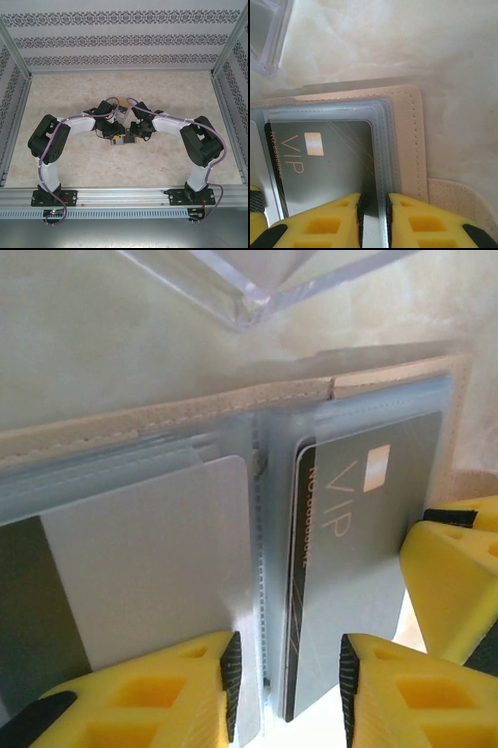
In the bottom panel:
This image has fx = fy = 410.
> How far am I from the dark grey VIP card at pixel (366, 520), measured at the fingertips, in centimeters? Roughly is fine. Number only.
4
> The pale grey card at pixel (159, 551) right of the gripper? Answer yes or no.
No
